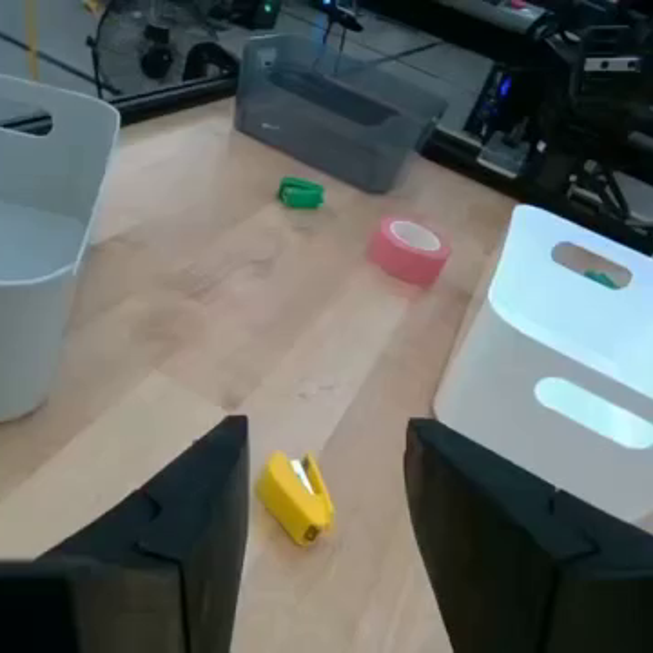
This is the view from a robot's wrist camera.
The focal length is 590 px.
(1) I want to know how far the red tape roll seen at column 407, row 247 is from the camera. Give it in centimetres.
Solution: ~45 centimetres
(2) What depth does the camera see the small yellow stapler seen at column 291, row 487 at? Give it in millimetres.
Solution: ~249 millimetres
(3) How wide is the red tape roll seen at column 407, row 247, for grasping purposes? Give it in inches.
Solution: ~2 inches
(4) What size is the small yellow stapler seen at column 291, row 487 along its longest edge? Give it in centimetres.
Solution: ~4 centimetres
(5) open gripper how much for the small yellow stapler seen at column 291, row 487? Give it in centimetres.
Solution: ~3 centimetres
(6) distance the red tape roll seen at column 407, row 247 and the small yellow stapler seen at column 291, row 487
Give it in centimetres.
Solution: ~26 centimetres
